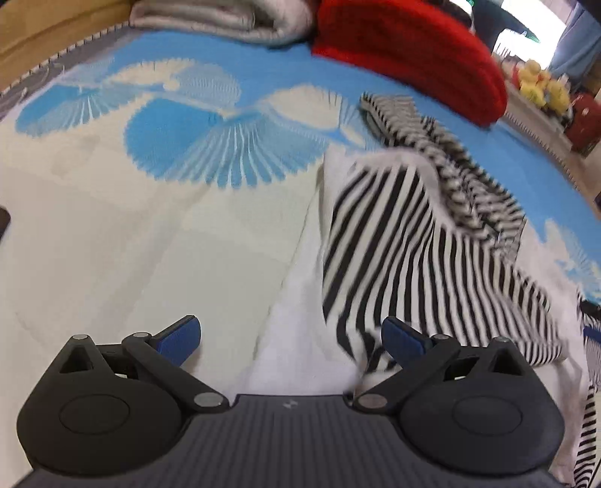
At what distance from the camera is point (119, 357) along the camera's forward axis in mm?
79

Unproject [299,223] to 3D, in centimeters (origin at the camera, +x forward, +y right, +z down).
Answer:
(25.7, 0.5, -2.6)

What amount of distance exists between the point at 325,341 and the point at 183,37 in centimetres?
74.9

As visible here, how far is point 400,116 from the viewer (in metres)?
0.39

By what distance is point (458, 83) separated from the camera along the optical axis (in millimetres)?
531

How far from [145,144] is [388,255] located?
0.29 metres

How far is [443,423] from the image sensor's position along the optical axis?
4.6 centimetres

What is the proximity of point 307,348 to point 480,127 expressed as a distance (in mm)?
814

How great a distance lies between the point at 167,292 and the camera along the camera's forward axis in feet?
0.63

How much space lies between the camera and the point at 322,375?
0.545ft

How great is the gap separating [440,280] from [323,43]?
64.3cm

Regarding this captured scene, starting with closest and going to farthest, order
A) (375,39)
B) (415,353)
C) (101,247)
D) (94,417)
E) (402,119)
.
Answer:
(94,417) → (415,353) → (101,247) → (402,119) → (375,39)

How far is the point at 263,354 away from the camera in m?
0.18

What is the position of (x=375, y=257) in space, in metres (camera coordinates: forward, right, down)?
(0.239, 0.073, 0.006)

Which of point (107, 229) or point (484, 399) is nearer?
point (484, 399)

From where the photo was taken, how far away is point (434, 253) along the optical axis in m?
0.27

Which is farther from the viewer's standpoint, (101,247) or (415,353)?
(101,247)

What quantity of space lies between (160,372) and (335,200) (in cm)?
21.9

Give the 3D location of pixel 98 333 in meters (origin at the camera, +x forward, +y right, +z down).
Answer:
(0.161, -0.142, 0.060)

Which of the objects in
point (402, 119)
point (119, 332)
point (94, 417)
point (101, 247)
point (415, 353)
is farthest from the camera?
point (402, 119)

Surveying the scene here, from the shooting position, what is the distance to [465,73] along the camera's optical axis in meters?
0.49

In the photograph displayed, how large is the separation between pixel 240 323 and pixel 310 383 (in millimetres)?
66

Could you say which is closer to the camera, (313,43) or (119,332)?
(119,332)
